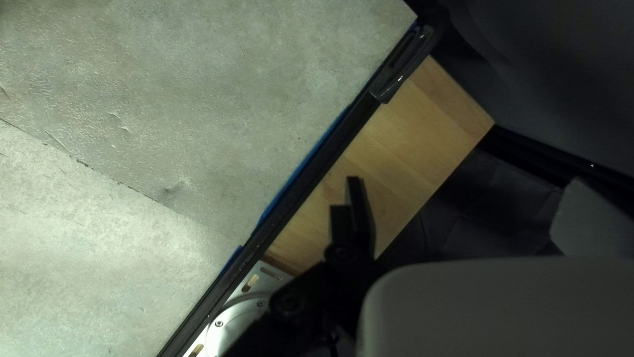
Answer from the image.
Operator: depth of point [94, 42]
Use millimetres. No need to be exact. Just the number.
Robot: 300
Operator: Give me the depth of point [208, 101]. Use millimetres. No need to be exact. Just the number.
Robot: 336
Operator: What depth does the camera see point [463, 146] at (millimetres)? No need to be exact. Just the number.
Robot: 414
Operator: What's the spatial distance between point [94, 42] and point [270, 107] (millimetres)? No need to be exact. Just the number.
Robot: 159
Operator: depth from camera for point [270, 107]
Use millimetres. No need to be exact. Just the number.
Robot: 350
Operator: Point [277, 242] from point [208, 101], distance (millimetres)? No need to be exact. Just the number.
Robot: 176
